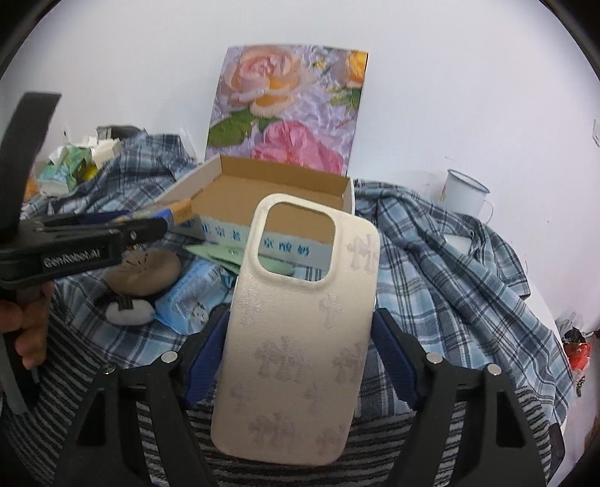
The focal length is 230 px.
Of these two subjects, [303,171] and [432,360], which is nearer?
[432,360]

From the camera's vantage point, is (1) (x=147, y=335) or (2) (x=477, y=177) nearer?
(1) (x=147, y=335)

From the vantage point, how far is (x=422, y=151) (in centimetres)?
44.7

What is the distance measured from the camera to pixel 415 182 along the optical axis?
1.625ft

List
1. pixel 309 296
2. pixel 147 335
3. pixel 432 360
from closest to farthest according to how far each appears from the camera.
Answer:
pixel 432 360 → pixel 309 296 → pixel 147 335

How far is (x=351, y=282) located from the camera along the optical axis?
0.12m

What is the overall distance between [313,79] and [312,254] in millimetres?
346

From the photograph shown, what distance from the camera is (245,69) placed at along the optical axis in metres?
0.36

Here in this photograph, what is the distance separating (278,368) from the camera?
93 millimetres

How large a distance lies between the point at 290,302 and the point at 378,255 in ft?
0.19

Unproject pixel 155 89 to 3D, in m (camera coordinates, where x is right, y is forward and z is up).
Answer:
(-0.392, 0.424, 0.441)

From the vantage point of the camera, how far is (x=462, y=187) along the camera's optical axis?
351 millimetres

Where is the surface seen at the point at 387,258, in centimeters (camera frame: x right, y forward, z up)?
(11.1, 27.2, -1.0)

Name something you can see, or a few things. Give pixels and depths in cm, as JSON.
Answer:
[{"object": "cream phone case", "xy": [300, 336], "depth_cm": 10.0}]

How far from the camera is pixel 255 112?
39.0 centimetres

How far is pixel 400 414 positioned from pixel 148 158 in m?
0.55

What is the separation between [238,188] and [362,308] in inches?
12.28

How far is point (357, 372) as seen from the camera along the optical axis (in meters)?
0.10
